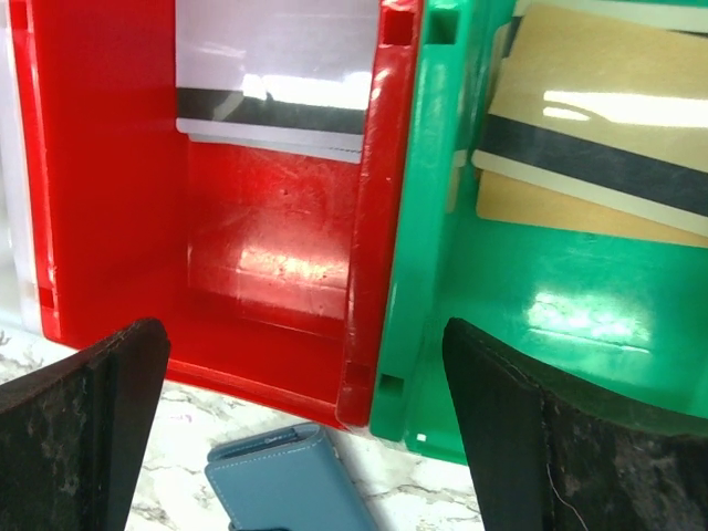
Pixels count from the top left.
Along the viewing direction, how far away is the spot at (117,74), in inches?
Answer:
The camera is 6.5 inches from the spot at (117,74).
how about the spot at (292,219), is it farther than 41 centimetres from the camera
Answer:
no
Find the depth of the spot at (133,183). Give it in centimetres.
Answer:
Close to 18.3 centimetres.
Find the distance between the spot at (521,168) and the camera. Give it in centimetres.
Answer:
Roughly 17.1 centimetres from the viewpoint.
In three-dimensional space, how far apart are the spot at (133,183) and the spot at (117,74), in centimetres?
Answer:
Just about 4.0 centimetres.
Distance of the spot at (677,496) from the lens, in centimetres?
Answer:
The depth is 5.6 centimetres.
